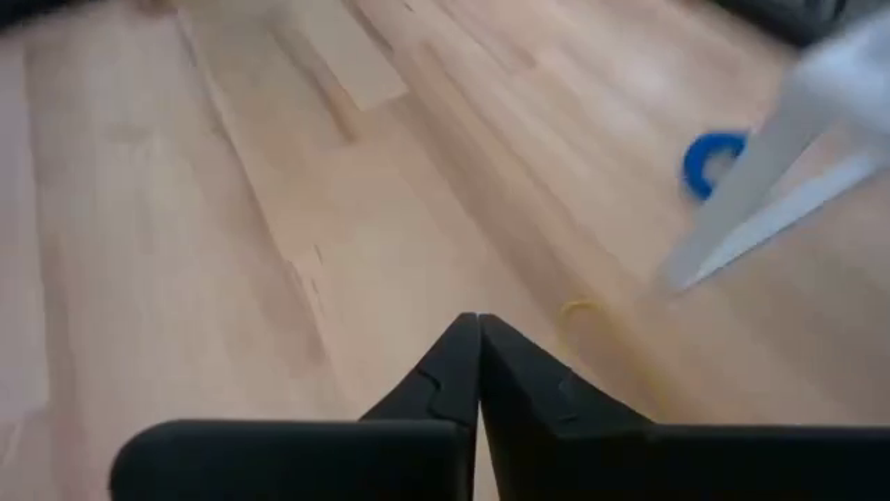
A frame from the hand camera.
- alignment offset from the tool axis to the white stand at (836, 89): 9.8 cm right and 5.5 cm up
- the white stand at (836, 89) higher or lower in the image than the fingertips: higher
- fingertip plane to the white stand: 3.5 cm
